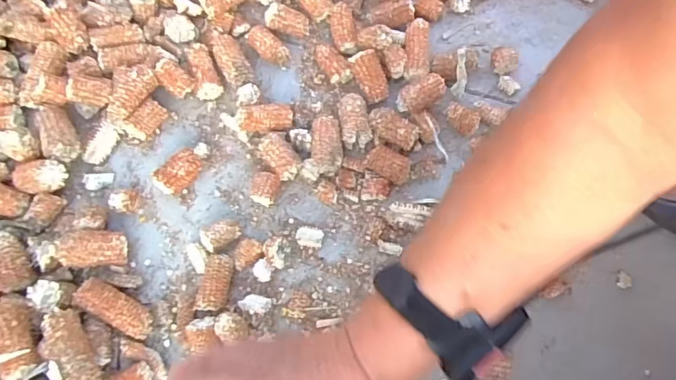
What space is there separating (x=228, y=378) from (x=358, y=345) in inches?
3.57

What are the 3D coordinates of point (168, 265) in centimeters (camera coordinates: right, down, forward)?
(-17.6, 7.8, 49.8)

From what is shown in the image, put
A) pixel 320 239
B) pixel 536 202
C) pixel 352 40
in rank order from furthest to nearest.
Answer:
pixel 352 40 → pixel 320 239 → pixel 536 202

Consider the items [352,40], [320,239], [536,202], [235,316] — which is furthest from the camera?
[352,40]

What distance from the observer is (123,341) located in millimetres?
462

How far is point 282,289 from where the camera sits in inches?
19.34

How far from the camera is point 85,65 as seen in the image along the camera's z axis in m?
0.539

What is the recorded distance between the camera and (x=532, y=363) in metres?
0.474

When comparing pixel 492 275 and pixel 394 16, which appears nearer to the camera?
pixel 492 275

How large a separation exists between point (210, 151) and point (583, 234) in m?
0.402

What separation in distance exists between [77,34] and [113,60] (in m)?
0.047

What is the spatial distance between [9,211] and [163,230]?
0.151 m

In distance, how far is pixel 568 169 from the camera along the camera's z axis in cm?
23.4

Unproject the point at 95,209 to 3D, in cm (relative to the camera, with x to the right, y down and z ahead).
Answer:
(-24.7, 2.0, 48.7)

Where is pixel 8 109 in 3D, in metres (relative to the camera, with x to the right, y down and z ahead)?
(-0.357, -0.087, 0.519)

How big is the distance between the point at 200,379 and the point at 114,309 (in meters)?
0.177

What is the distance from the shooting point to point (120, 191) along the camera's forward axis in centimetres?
51.4

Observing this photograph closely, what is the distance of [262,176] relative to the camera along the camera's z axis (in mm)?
502

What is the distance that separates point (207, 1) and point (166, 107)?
128mm

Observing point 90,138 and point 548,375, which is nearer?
point 548,375

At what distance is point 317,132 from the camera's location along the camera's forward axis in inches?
20.35

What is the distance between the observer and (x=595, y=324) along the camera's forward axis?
0.486 metres
